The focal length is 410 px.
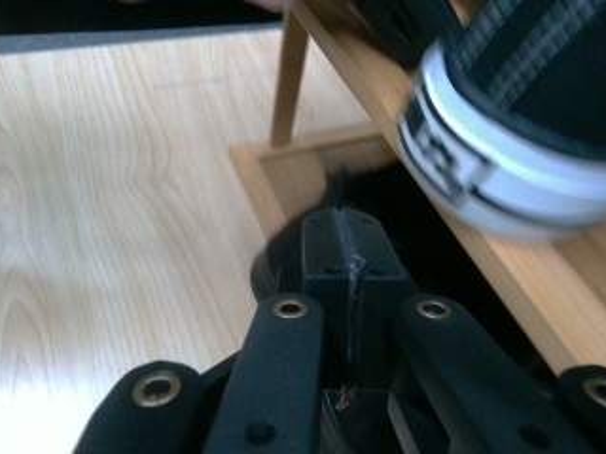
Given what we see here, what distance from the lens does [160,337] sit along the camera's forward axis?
27.4 cm

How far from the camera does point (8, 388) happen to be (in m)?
0.242

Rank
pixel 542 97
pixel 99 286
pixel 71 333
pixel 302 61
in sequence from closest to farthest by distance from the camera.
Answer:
1. pixel 542 97
2. pixel 71 333
3. pixel 99 286
4. pixel 302 61

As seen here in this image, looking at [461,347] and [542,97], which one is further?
[542,97]

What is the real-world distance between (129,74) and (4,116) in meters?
0.120

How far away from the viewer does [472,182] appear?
108 millimetres

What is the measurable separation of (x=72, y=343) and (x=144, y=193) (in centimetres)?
12.8

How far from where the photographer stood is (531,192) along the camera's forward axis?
102mm

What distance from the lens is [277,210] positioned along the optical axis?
0.337 m

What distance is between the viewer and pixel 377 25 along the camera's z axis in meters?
0.157

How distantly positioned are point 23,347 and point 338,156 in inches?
11.35

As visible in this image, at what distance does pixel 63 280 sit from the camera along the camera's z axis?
11.18 inches

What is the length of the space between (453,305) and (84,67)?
455 millimetres

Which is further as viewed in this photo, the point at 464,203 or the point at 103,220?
the point at 103,220

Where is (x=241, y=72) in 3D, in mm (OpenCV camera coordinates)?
(-67, -169, 448)

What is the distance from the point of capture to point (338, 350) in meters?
0.083

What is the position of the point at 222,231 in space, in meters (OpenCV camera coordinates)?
(-0.065, 0.004, 0.330)
